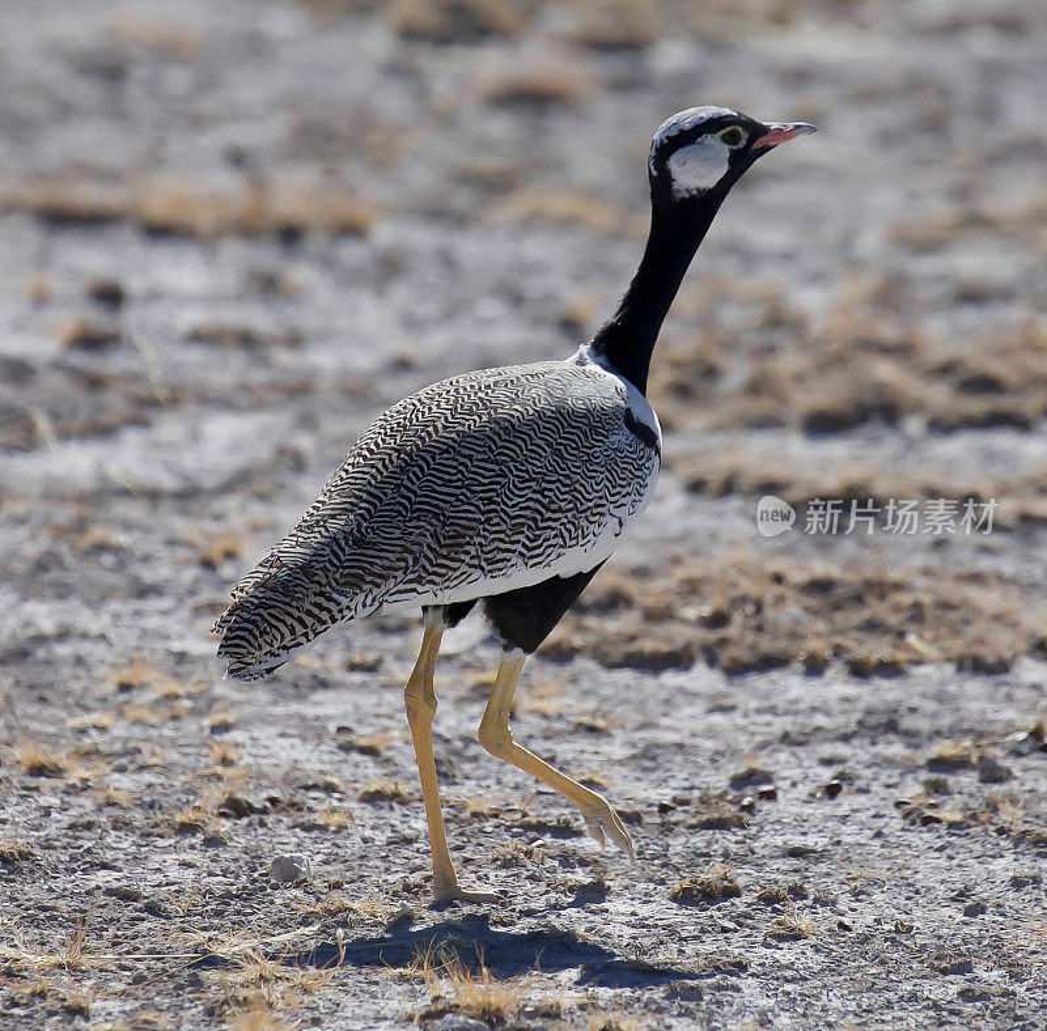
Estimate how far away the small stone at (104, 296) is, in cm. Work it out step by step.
Endpoints: (86, 293), (127, 293)
Actual size: about 27.0 cm
Size in pixels = 127 - 86 = 41 px
Focal length: about 3180 px
Depth = focal length * actual size / size in pixels = 3180 * 27.0 / 41 = 2094.1 cm
